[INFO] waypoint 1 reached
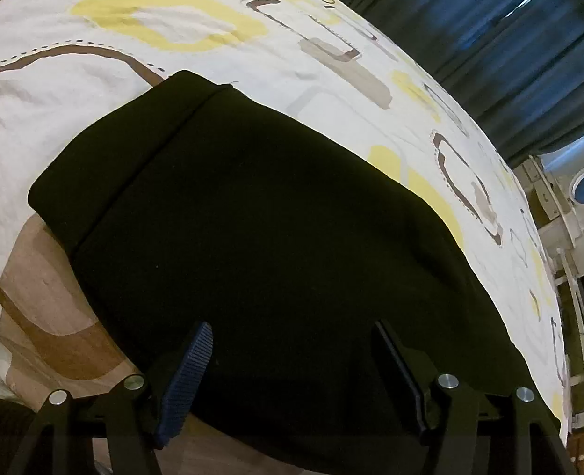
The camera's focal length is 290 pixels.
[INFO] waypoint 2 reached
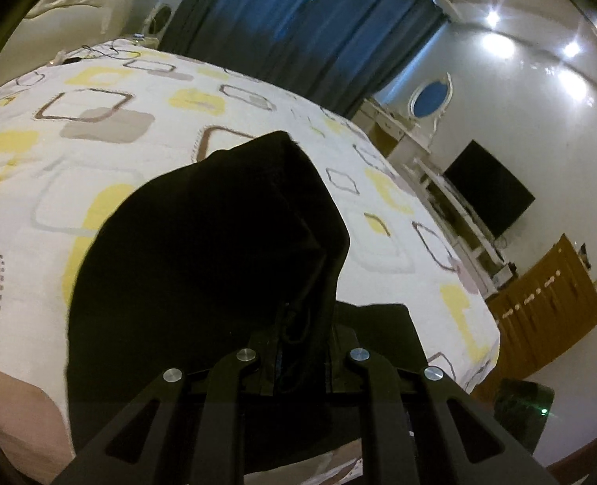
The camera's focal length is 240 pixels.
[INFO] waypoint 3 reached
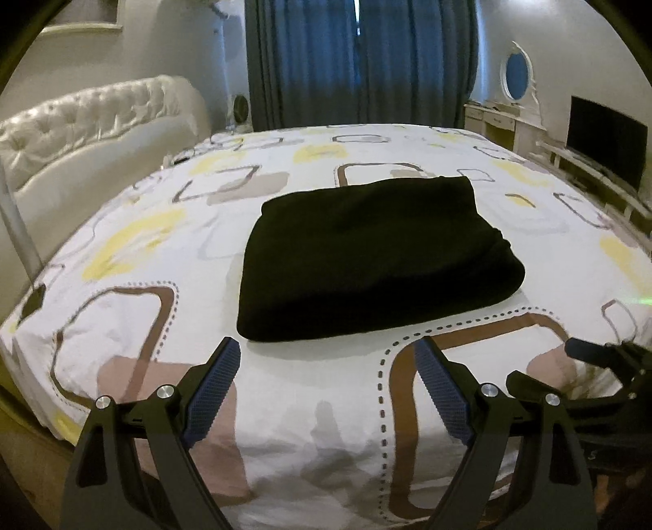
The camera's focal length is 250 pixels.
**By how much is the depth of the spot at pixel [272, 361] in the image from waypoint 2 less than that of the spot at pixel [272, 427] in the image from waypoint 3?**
9.2 cm

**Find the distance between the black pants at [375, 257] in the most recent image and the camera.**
Approximately 23.5 cm

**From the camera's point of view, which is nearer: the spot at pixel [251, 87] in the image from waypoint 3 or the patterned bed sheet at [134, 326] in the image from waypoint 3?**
The patterned bed sheet at [134, 326] in the image from waypoint 3

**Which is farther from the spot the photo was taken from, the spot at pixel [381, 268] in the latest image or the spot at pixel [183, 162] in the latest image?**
The spot at pixel [183, 162] in the latest image

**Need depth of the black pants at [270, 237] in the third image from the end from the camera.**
Approximately 15.4 cm

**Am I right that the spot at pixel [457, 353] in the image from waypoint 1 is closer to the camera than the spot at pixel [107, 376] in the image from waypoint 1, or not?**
No

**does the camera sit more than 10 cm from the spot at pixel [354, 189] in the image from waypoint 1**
Yes

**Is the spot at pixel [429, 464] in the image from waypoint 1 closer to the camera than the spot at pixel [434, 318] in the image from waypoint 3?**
Yes

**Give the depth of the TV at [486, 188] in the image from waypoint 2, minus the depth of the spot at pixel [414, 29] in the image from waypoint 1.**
-56.9 cm

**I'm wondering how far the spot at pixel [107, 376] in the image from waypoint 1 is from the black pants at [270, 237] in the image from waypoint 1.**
Approximately 10.9 cm

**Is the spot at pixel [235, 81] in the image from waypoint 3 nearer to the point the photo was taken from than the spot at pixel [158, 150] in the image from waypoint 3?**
No

